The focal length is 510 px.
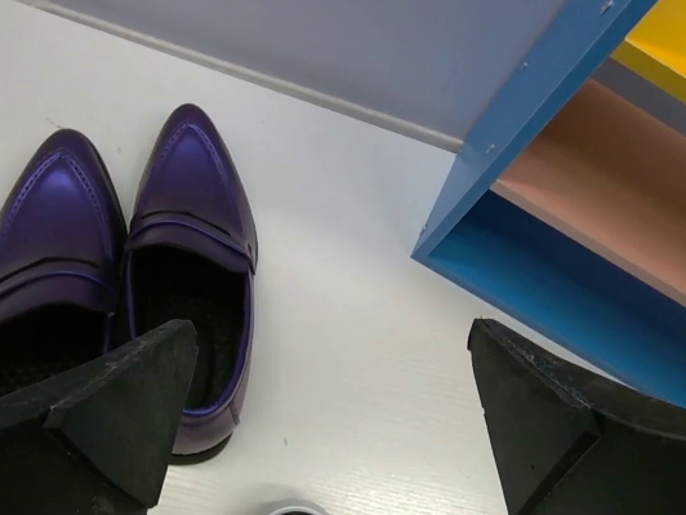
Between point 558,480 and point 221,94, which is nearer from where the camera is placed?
point 558,480

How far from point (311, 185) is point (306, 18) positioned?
16.2cm

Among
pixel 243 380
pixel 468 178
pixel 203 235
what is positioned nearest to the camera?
pixel 243 380

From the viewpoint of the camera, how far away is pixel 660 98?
49.1cm

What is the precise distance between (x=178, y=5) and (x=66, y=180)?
23.5 centimetres

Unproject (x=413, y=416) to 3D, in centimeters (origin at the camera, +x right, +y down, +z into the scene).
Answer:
(6.0, 13.6, 42.7)

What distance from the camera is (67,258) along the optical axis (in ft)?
1.077

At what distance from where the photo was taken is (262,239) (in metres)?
0.466

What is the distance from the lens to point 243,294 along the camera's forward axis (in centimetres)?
36.4

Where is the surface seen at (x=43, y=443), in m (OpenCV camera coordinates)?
(-0.047, 0.029, 0.078)

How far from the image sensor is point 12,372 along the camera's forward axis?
324 millimetres

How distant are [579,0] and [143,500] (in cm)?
44.2

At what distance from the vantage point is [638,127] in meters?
0.478

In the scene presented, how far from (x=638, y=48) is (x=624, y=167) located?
0.189 m

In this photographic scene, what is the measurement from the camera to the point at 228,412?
0.308 meters

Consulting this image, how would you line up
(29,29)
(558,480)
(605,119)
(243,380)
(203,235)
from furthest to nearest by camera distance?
1. (29,29)
2. (605,119)
3. (203,235)
4. (243,380)
5. (558,480)

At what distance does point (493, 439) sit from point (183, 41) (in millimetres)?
534

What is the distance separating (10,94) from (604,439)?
544 millimetres

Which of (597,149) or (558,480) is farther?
(597,149)

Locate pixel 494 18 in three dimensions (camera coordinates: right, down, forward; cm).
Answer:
(14.3, -22.5, 47.8)

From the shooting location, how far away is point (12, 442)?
0.071 meters

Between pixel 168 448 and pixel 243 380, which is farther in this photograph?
pixel 243 380

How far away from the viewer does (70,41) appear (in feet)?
1.666
